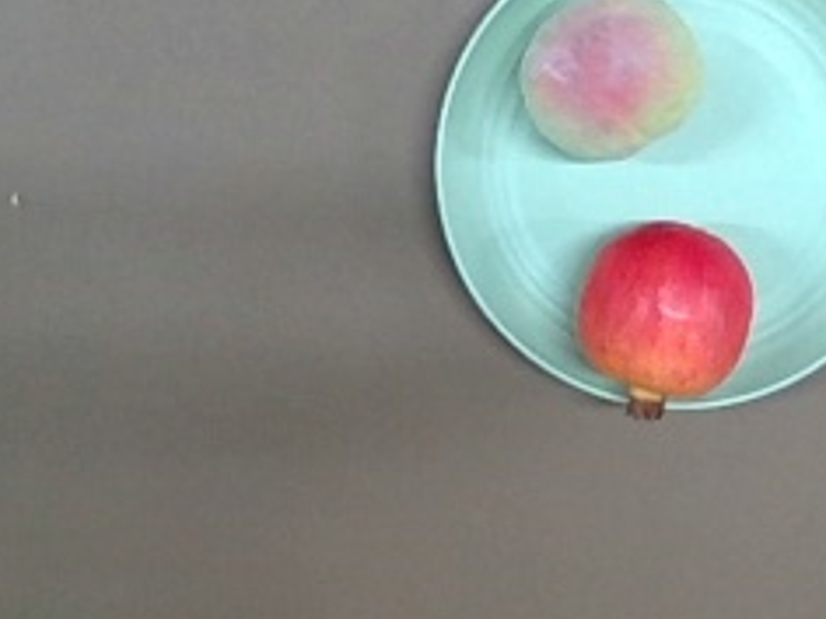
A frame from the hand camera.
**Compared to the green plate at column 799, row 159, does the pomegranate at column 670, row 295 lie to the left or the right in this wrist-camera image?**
left

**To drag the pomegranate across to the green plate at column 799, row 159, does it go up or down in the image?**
up

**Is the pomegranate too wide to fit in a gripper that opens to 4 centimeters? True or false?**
true

